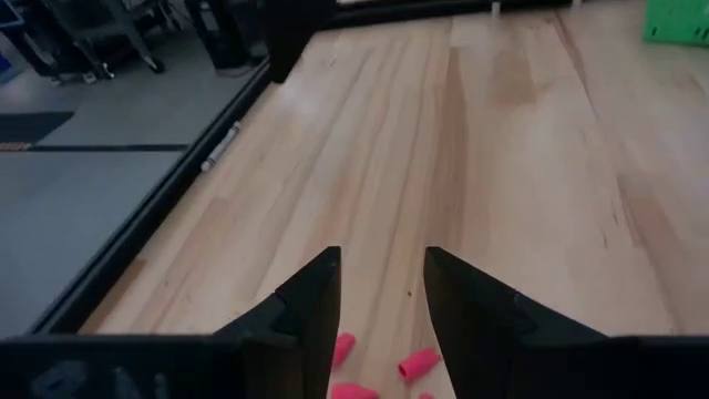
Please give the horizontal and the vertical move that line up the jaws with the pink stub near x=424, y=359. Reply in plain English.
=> Adjust 0.028 m right and 0.096 m down.
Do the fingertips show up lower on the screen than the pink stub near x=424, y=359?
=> No.
